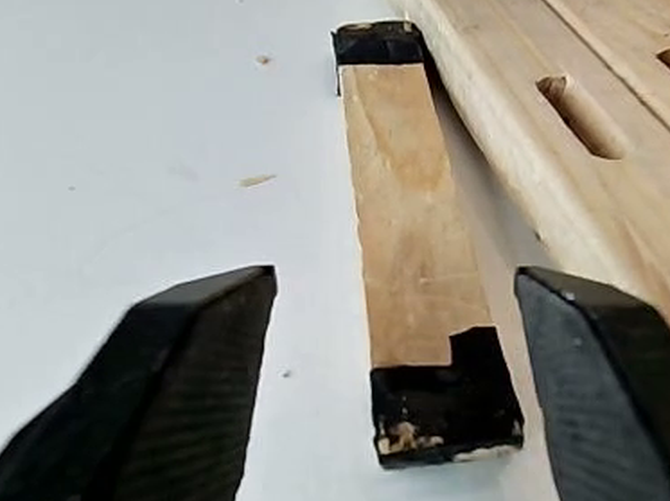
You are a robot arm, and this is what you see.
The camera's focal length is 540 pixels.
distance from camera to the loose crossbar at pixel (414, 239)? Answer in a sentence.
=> Measured from the camera, the loose crossbar at pixel (414, 239) is 116 mm away.
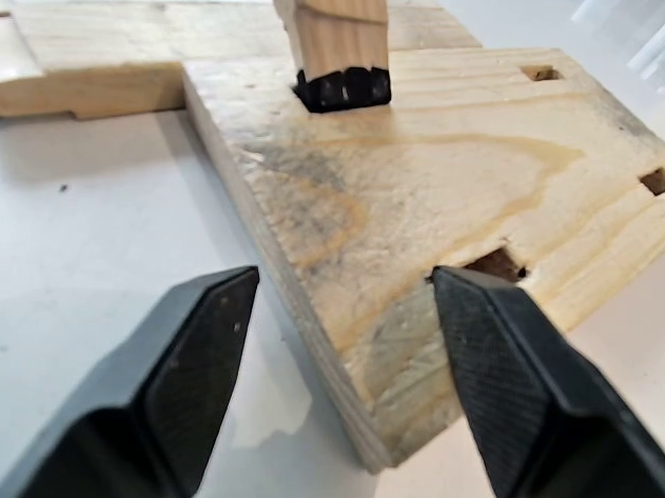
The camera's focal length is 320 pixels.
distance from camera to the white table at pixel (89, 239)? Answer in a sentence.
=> Measured from the camera, the white table at pixel (89, 239) is 110 mm away.
